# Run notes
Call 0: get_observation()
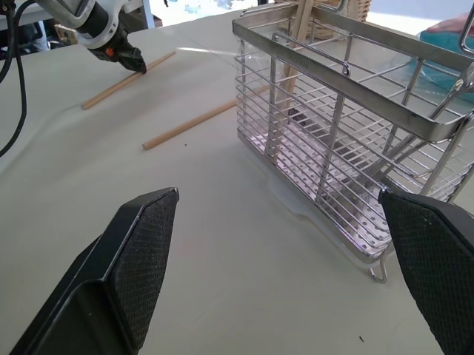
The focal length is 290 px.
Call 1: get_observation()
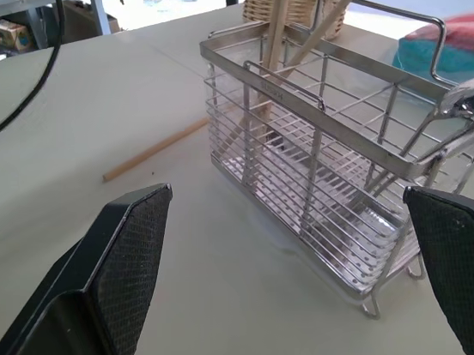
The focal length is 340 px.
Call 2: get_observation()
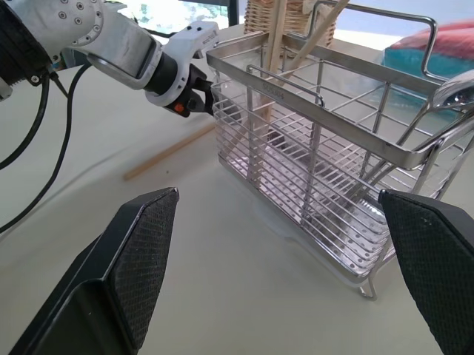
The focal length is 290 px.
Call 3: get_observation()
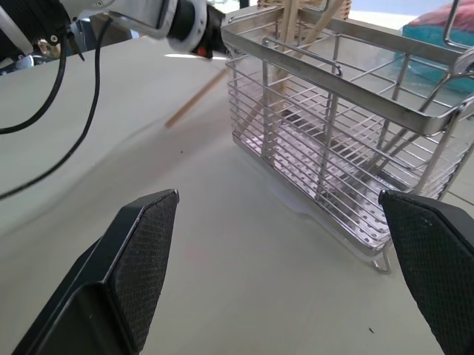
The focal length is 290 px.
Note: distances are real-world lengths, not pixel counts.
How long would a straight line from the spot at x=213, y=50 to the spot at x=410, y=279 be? 343 mm
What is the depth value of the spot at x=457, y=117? 142 mm
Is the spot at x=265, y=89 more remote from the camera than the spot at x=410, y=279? Yes
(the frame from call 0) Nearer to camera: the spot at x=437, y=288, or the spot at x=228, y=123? The spot at x=437, y=288
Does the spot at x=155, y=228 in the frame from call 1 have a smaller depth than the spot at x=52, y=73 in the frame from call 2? Yes
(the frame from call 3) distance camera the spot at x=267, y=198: 291 mm
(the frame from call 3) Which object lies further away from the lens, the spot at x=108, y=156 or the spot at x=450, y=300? The spot at x=108, y=156
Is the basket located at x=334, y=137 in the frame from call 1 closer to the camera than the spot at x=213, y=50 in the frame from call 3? Yes
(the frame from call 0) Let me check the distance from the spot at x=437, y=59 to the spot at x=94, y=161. 334 mm
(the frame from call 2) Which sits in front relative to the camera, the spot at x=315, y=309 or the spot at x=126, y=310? The spot at x=126, y=310
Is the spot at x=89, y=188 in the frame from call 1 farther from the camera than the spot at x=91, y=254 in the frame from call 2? Yes
